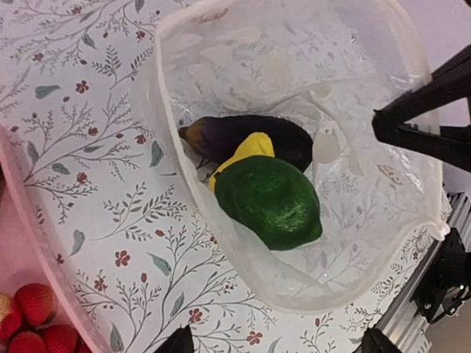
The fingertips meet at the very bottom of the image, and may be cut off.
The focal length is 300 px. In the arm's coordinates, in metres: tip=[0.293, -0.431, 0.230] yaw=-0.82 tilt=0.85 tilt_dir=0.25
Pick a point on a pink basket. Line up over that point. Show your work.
Pink basket: at (28, 266)
Where the gripper would land: (174, 295)
Offset right in the image ≈ -0.156 m
Offset up in the image ≈ 0.014 m
Image right, in the arm's axes = (cos(yaw), sin(yaw)) = (cos(-0.82), sin(-0.82)) = (0.682, -0.731)
Image up, in the arm's axes = (-sin(yaw), cos(yaw)) = (0.731, 0.682)
Move = offset right * image right + offset up * image up = -0.156 * (0.682, -0.731) + 0.014 * (0.731, 0.682) = (-0.096, 0.124) m
Goal = tip + move = (0.293, -0.431) + (-0.096, 0.124) = (0.197, -0.307) m
Length of the move = sqrt((-0.096)^2 + 0.124^2) = 0.157 m
Lined up before the move (within 0.02 m)? 0.157 >= 0.02, so no
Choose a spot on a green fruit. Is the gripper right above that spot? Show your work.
Green fruit: at (263, 192)
Where the gripper would land: (174, 295)
Offset right in the image ≈ 0.032 m
Offset up in the image ≈ 0.078 m
Image right, in the arm's axes = (cos(yaw), sin(yaw)) = (cos(-0.82), sin(-0.82)) = (0.682, -0.731)
Image up, in the arm's axes = (-sin(yaw), cos(yaw)) = (0.731, 0.682)
Move = offset right * image right + offset up * image up = 0.032 * (0.682, -0.731) + 0.078 * (0.731, 0.682) = (0.079, 0.030) m
Goal = tip + move = (0.293, -0.431) + (0.079, 0.030) = (0.372, -0.401) m
Length of the move = sqrt(0.079^2 + 0.030^2) = 0.085 m
Lined up (within 0.02 m)? 0.085 >= 0.02, so no
